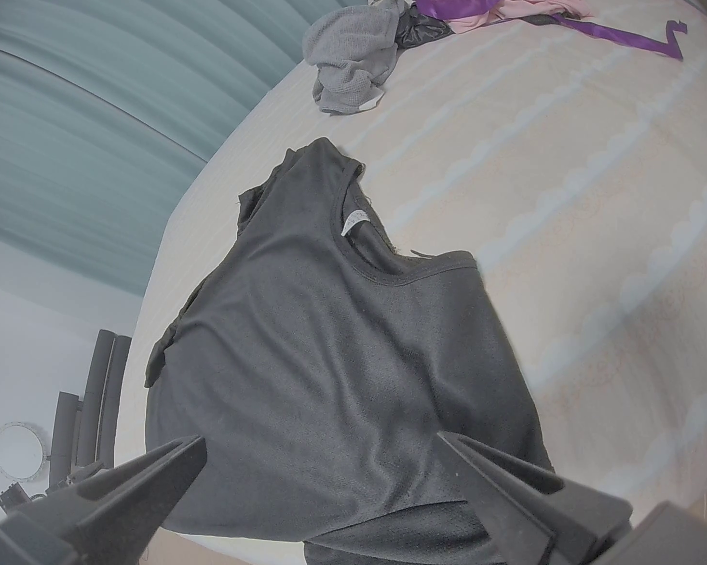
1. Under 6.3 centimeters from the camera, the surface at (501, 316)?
No
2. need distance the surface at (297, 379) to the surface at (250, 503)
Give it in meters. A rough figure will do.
About 0.13 meters
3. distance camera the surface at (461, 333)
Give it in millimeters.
About 141 millimeters
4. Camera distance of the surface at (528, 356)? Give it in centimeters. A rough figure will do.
About 12 centimeters
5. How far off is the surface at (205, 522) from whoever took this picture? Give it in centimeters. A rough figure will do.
About 17 centimeters
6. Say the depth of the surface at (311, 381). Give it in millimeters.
About 186 millimeters
